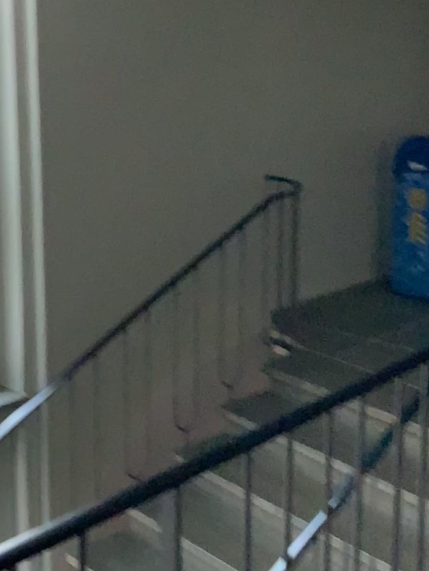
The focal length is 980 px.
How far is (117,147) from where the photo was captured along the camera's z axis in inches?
191

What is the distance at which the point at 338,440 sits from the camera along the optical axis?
15.3 feet

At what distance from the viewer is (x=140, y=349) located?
487 cm

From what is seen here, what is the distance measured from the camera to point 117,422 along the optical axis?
16.2ft

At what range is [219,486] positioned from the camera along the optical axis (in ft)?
15.5

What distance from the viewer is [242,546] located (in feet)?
14.3

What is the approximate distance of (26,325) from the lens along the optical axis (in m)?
4.80
